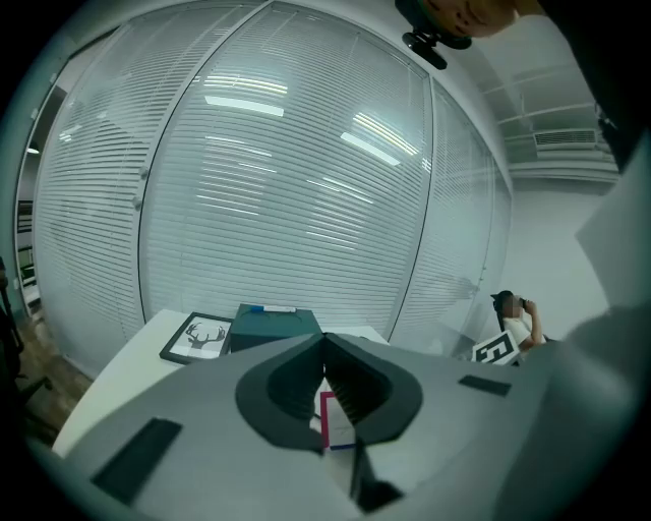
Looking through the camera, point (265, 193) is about 408 millimetres away.
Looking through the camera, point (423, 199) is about 605 millimetres away.
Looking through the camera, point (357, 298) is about 581 millimetres away.
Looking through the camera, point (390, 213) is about 558 millimetres away.
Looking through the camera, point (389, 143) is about 502 millimetres away.
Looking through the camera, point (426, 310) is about 766 millimetres away.
